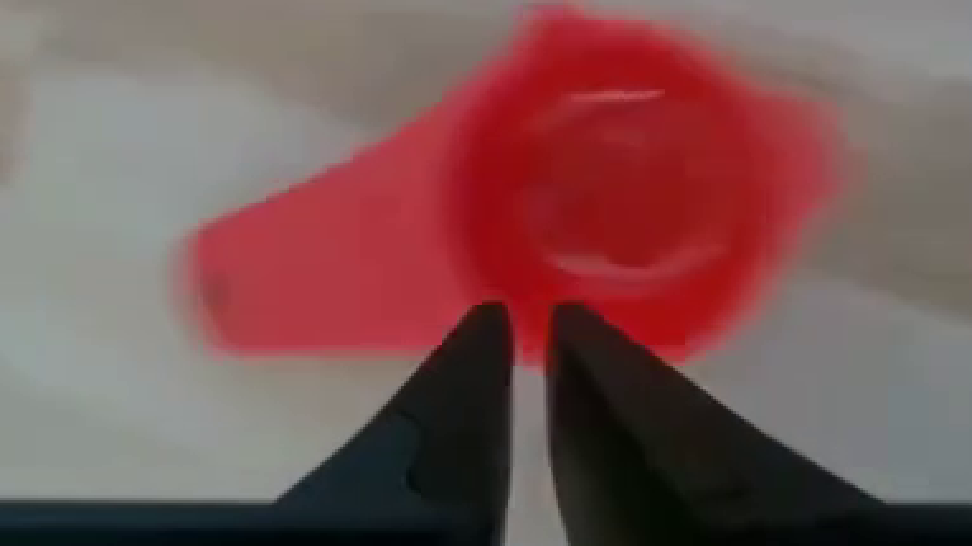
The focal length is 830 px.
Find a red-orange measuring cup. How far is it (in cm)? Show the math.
Position in the image: (607, 181)
Opposite edges: (317, 176), (829, 185)
Apparent size = √((829 − 317)² + (185 − 176)²) = 512 px
True size ≈ 10.5 cm
Depth = focal length × true size / apparent size = 830 × 10.5 / 512 = 17.0 cm
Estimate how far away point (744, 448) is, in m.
0.07
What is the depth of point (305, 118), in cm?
19.0
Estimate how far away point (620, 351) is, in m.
0.09
